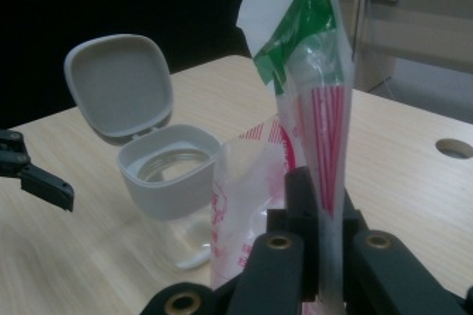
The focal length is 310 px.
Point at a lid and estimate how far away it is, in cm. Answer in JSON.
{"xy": [117, 76], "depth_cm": 23.8}
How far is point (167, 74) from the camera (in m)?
0.27
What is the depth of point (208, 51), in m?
1.01
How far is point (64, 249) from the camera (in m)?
0.30
